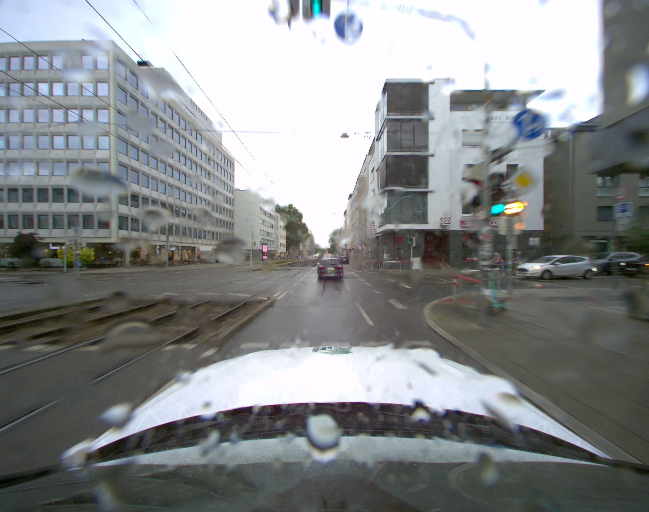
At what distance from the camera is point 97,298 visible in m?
9.64

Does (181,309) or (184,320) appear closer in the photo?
(184,320)

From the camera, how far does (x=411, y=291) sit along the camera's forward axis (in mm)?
10589

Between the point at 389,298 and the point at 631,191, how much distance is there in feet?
33.3

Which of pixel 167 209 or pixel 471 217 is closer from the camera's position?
pixel 471 217

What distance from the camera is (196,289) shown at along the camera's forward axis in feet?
39.4

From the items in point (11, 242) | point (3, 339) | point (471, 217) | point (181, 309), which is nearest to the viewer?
point (3, 339)

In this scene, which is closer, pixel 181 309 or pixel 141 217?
pixel 181 309

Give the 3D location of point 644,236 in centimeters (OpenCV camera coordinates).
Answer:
(607, -34, 467)

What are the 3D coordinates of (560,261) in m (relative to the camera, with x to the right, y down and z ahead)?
(14.10, 0.39, 14.77)

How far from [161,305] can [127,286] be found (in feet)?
24.2

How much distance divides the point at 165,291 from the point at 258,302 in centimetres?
590

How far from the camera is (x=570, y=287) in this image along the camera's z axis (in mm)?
10823

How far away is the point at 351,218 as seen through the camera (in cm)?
7068

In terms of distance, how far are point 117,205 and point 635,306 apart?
43.0 meters

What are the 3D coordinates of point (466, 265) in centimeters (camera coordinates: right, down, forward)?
(1297, 102, 2286)

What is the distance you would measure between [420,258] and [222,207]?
177ft

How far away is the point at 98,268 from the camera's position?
31.9 metres

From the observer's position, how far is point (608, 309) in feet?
19.5

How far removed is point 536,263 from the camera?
1494cm

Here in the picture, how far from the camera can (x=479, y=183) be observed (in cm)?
487

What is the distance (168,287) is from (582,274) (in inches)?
927

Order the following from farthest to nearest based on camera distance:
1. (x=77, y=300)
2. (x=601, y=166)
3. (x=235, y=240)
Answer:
1. (x=235, y=240)
2. (x=77, y=300)
3. (x=601, y=166)
